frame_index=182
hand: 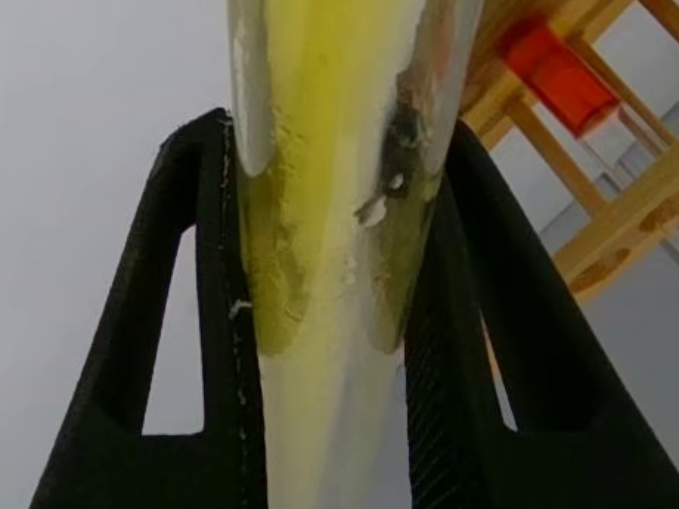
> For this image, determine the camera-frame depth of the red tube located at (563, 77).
297 mm
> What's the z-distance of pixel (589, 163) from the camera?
489 mm
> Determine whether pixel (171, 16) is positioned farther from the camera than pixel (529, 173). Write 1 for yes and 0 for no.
0
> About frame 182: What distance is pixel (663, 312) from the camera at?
501 mm
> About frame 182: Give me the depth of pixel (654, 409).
508 mm
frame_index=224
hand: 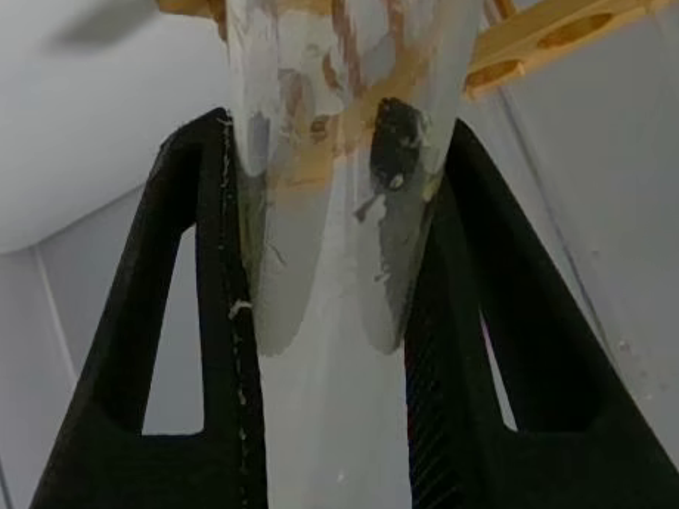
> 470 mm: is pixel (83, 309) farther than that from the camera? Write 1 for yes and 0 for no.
1
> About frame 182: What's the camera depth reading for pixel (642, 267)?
506 mm
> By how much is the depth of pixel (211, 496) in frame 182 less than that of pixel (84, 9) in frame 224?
269 mm
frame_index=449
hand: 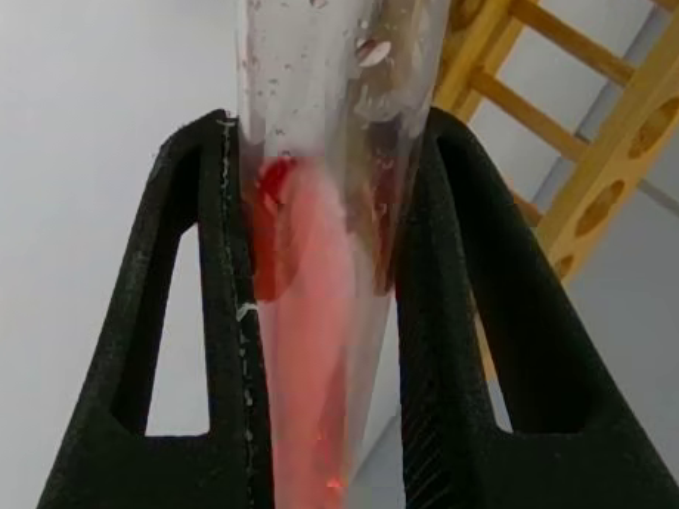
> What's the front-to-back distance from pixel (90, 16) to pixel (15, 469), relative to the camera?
121 mm
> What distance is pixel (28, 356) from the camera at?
302 mm
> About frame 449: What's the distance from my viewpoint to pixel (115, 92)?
249 mm
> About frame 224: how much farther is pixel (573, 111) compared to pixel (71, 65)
83 mm
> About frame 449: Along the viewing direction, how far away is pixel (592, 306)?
535 mm
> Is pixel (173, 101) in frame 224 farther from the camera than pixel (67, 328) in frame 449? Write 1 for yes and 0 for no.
1
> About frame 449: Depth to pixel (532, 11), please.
338 mm
